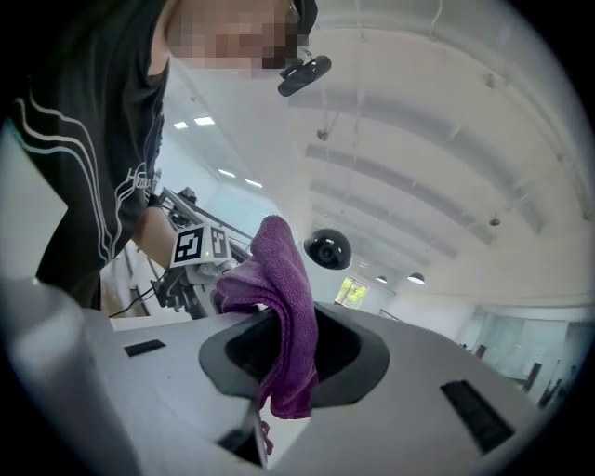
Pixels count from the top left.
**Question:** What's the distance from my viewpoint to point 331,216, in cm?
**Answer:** About 613.7 cm.

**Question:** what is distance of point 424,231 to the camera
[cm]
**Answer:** Maybe 380.0 cm.

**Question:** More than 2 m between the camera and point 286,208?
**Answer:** Yep.

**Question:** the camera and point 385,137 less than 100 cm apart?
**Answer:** Nope.

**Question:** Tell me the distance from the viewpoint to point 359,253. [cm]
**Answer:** Roughly 635.3 cm from the viewpoint.

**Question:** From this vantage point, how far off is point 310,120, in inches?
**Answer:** Roughly 105.4 in.

